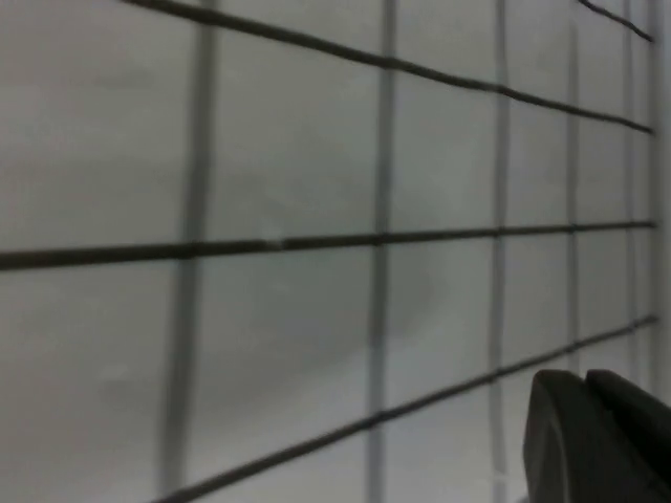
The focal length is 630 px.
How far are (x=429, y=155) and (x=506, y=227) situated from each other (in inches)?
1.91

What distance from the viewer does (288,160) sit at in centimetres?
15.1

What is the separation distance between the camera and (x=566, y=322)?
252 mm

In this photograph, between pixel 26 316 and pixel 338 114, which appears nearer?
pixel 26 316

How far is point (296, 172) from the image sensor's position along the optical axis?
152mm

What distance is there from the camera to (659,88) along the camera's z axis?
0.329 metres

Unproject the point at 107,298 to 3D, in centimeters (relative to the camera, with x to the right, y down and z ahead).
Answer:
(-4.1, 0.7, 11.6)

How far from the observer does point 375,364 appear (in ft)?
0.550

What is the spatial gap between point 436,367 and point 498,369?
0.117 feet

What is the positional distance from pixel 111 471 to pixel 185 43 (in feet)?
0.281

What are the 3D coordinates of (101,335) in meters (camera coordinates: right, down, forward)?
(-0.042, 0.014, 0.115)

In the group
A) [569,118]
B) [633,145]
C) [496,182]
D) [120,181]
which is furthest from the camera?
[633,145]

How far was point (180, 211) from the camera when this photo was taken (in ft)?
0.422

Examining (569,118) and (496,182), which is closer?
(496,182)

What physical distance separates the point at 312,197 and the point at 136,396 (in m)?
0.064

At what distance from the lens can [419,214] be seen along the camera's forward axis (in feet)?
0.613

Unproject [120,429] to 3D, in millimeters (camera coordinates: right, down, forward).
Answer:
(-39, 31, 116)

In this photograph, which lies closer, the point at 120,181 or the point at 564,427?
the point at 564,427

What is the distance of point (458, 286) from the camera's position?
7.81 inches

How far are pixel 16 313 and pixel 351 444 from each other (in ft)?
0.283

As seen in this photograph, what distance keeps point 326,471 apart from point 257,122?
0.275ft

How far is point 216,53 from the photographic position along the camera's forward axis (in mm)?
138

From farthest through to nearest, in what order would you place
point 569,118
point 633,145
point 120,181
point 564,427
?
point 633,145 > point 569,118 > point 120,181 > point 564,427
